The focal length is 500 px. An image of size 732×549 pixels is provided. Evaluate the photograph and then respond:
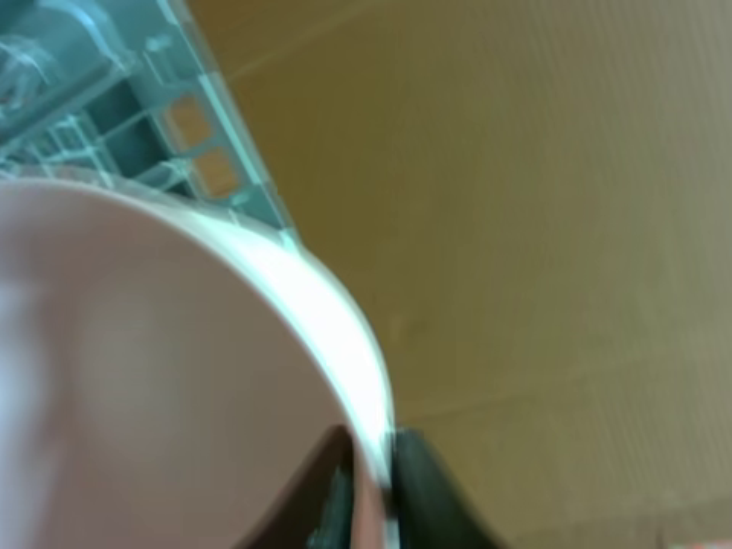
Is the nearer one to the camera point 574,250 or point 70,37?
point 70,37

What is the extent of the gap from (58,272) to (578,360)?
1.417 ft

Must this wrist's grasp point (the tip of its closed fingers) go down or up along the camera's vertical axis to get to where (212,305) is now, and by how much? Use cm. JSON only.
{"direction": "up", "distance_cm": 2.6}

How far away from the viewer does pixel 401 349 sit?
0.485 metres

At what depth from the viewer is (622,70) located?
368 mm

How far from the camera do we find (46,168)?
24.5 cm

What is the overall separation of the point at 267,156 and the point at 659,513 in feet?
1.696

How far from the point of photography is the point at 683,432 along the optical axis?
0.455 metres

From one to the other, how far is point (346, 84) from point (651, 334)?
34.1 cm

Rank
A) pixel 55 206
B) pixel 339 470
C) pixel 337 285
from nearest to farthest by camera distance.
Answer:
1. pixel 339 470
2. pixel 55 206
3. pixel 337 285

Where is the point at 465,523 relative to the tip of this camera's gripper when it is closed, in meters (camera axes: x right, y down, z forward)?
(0.011, -0.004, -0.036)

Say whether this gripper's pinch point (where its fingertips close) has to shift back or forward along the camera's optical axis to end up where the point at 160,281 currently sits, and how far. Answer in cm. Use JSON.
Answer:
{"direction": "forward", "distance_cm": 4.1}

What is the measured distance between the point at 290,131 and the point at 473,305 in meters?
0.226

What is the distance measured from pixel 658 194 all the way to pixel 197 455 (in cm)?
39.6

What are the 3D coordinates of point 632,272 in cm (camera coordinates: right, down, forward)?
(22.6, -0.2, 41.5)

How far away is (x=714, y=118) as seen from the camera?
1.201 feet

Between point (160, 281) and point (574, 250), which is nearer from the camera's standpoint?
point (160, 281)

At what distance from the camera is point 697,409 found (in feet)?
1.459

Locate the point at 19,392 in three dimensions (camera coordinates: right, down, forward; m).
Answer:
(-0.091, 0.031, 0.129)

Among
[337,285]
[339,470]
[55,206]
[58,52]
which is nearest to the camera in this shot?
[339,470]

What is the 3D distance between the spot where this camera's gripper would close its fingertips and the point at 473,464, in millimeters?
465

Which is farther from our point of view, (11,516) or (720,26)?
(720,26)

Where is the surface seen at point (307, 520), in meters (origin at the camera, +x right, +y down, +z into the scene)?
(-0.007, 0.030, 0.061)

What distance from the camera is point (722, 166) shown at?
1.233 feet

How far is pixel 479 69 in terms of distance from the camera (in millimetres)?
387

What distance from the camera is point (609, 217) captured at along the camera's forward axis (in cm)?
40.4

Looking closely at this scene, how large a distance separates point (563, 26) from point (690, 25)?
8.7cm
